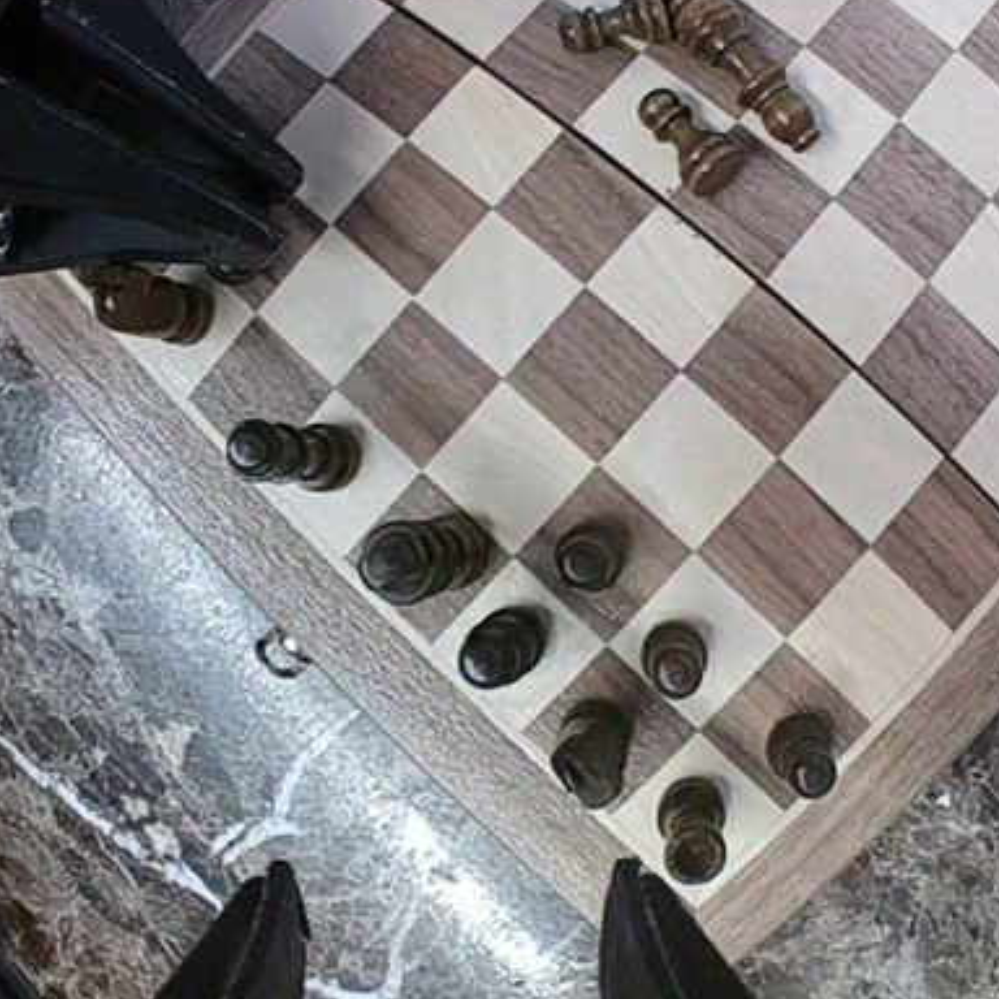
how much do we shift the wrist sideways to center the fingers on the small pawn at (708, 157)
Answer in cm.

Seen from the wrist camera, the small pawn at (708, 157) is offset from the fingertips by 6.0 centimeters right.

What lateral correction lines the TCP up with the tiny dark brown chessman at (643, 14)? Answer in cm.

With respect to the gripper tips, the lateral displacement of the tiny dark brown chessman at (643, 14) is 4.6 centimeters right.

How far in front of the end effector tip, along its axis, is the tiny dark brown chessman at (643, 14)? Answer in cm.

In the gripper's forward direction, the gap from the tips to the tiny dark brown chessman at (643, 14) measures 16.1 centimeters.

